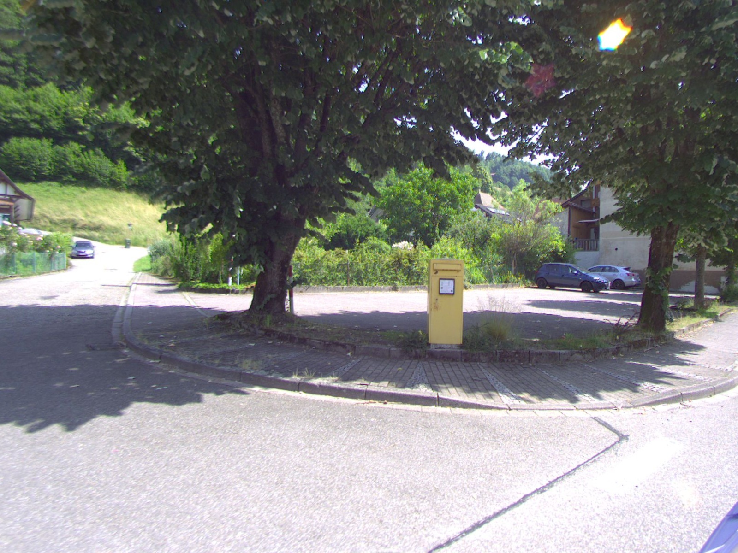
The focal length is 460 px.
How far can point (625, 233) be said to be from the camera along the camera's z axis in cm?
3018

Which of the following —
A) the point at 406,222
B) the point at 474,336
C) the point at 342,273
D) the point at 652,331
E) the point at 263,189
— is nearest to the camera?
the point at 474,336

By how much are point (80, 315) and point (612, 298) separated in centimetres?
1876

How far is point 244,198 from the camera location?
746cm

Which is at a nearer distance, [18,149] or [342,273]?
[342,273]

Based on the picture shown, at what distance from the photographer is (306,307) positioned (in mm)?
12200

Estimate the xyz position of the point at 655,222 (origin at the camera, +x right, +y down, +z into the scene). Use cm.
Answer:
(531, -96, 826)

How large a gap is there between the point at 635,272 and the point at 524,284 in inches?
290

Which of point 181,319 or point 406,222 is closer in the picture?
point 181,319

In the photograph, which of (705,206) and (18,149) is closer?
(705,206)

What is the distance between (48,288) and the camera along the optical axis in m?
15.9

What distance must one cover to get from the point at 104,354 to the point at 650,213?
30.8ft

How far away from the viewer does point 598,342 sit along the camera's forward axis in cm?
731

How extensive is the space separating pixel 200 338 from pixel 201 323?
116 cm

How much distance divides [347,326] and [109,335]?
4.07m

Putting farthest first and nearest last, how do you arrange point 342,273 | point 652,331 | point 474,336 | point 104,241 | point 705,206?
point 104,241, point 342,273, point 652,331, point 705,206, point 474,336

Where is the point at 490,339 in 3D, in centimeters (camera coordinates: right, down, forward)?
(179, 90, 667)

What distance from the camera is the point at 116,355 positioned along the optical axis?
666 cm

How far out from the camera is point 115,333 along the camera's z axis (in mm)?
8272

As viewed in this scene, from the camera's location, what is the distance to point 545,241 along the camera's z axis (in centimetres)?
2712

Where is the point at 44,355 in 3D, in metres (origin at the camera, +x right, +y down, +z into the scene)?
(-4.40, 1.03, 6.43)

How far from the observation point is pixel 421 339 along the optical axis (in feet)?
21.7

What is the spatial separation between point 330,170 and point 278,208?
4.95ft
